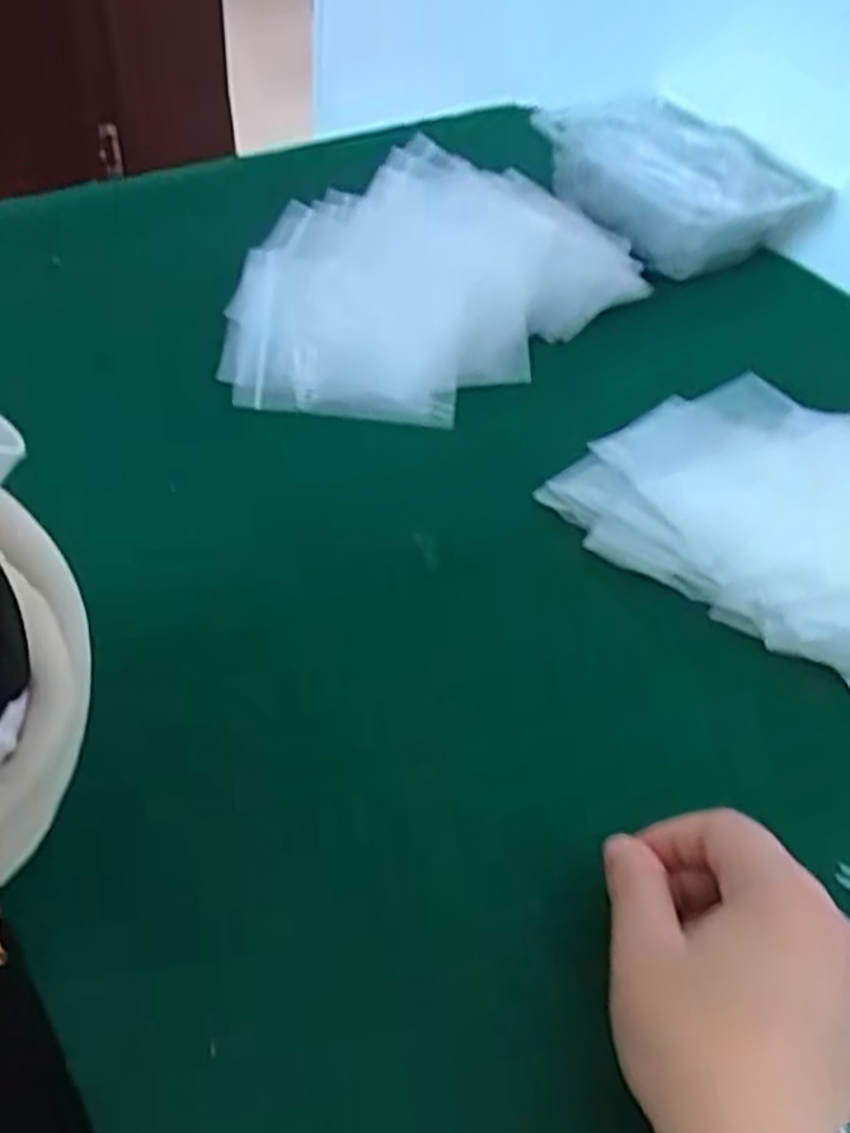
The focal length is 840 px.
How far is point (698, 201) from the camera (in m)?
0.57
